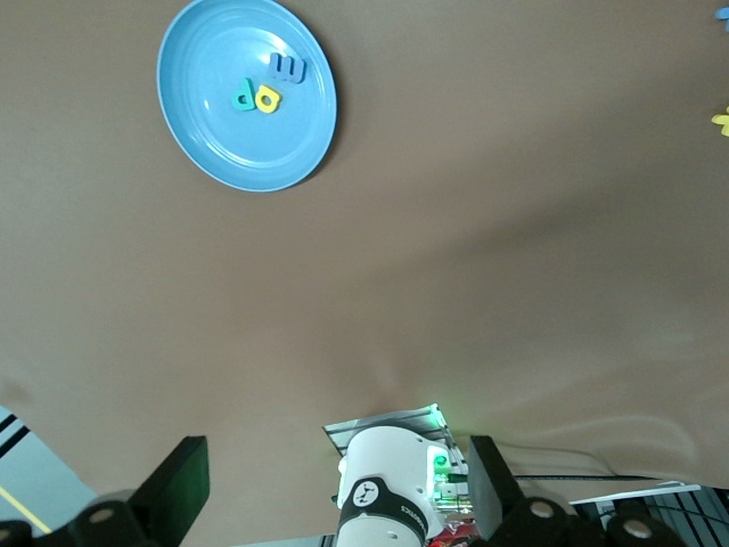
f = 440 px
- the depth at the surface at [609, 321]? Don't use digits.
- Fifty-five centimetres
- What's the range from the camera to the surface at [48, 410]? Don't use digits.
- Eighty-one centimetres
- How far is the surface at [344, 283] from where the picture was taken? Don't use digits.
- Fifty-eight centimetres
